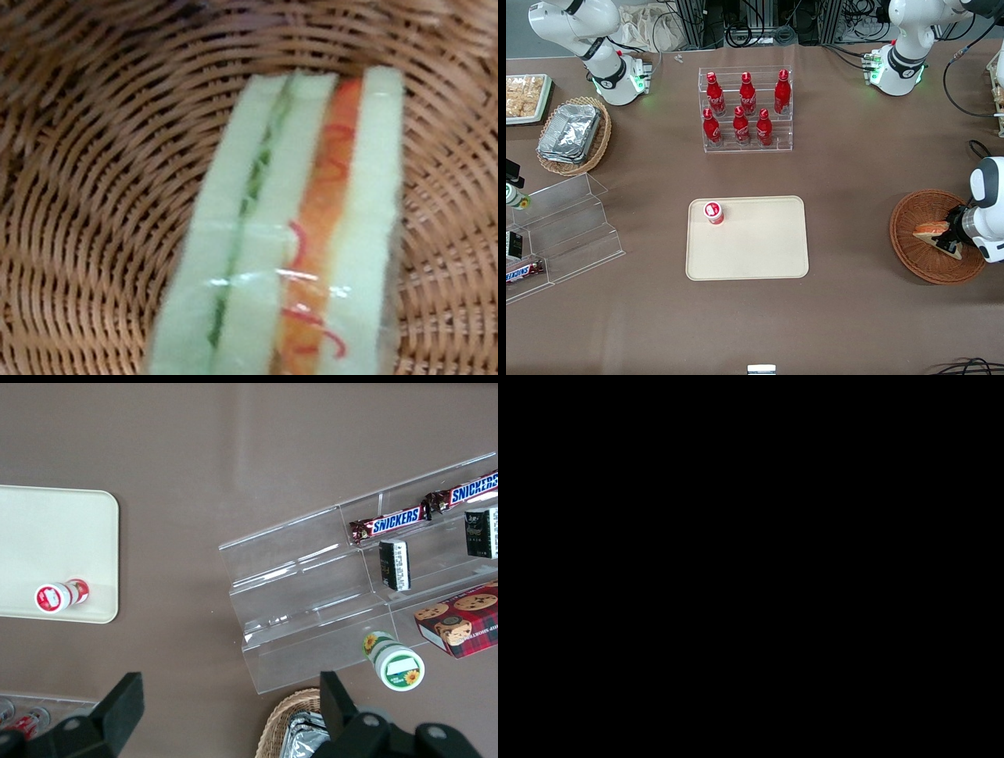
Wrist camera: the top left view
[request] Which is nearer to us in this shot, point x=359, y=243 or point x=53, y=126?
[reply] point x=359, y=243
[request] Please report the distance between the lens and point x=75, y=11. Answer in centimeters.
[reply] 19 cm
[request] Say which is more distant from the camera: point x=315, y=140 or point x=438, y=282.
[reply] point x=438, y=282
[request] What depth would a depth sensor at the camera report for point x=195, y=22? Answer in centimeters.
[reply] 20 cm
